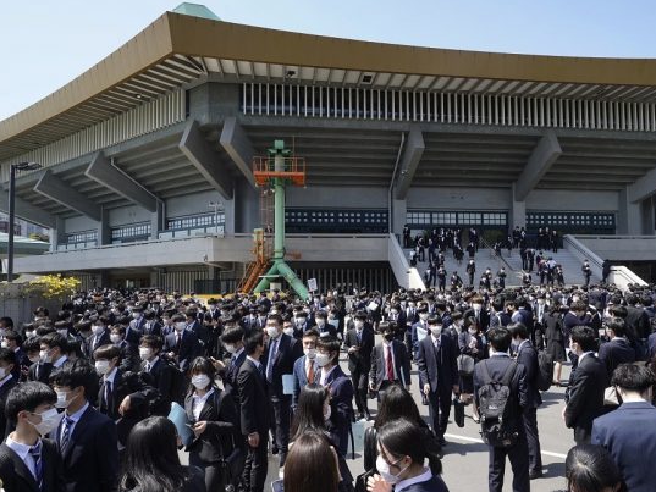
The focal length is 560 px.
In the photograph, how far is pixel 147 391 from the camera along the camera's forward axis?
16.6 ft

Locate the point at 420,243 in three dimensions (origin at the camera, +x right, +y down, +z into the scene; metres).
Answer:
(5.09, -0.13, 30.15)

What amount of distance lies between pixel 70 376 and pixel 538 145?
3365 centimetres

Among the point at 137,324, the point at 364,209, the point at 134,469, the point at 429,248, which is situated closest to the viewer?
the point at 134,469

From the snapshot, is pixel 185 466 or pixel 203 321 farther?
pixel 203 321

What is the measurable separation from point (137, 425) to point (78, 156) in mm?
39777

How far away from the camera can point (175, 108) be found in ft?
106

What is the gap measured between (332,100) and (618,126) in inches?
691

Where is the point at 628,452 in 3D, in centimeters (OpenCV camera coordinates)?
(171, 117, 302)

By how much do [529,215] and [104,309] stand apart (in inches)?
1213

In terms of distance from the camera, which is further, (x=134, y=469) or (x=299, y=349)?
(x=299, y=349)

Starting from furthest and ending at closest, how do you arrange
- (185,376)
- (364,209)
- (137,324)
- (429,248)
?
(364,209) → (429,248) → (137,324) → (185,376)

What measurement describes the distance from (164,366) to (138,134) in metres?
30.6

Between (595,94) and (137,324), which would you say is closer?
(137,324)

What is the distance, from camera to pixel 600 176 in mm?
36350

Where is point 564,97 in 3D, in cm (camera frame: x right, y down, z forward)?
(1416, -891, 3255)

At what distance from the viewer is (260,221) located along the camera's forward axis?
34.8m

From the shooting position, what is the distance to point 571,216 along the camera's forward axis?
124 ft

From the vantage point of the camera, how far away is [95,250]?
129ft

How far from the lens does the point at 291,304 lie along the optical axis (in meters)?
15.9

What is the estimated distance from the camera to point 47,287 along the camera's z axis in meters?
16.0

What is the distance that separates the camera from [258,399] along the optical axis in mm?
5505

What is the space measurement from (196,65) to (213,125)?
308 cm
